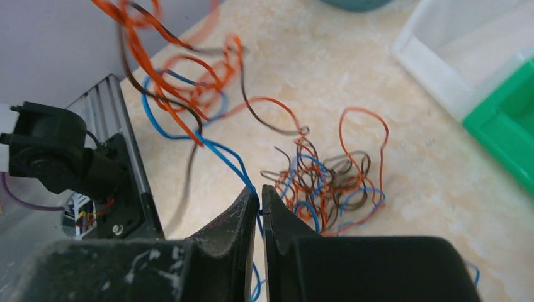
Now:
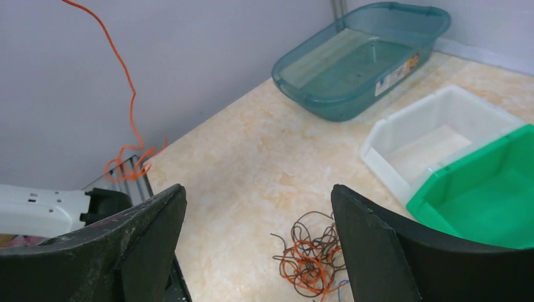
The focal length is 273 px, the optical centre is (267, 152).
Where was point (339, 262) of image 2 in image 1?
[354, 201]
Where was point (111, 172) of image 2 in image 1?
[86, 94]
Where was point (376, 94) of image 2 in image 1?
out of view
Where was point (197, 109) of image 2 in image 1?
[181, 13]
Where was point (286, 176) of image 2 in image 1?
[287, 89]
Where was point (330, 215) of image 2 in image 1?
[344, 138]
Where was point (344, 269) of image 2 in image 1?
[360, 210]
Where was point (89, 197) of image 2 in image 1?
[17, 113]
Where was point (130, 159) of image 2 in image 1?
[106, 79]
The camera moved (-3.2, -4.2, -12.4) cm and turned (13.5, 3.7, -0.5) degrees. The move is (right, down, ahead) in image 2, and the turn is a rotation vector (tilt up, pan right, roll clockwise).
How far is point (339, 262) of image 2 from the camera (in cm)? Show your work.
Match in image 1: (354, 201)
Lens distortion: small
With the camera's turn undone = (354, 201) rotated by (-13.5, -3.7, 0.5) degrees = (340, 271)
Shift in y = 271 - 262 = 9 px, too small to triangulate
Depth: about 38.6 cm
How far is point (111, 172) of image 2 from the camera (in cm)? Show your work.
Match in image 1: (86, 94)
Lens distortion: small
With the camera's turn undone = (86, 94) rotated by (-13.5, -3.7, 0.5) degrees = (64, 156)
Shift in x = 64 - 111 = -47 px
Pixels from centre = 64 - 267 = -203 px
Depth = (focal length * move right - pixels from centre * move ahead) / shift = (273 * (-3.2) - (-203) * (-12.4)) / (-47) = (-873.6 - 2517.2) / (-47) = -3390.8 / (-47) = 72.1 cm
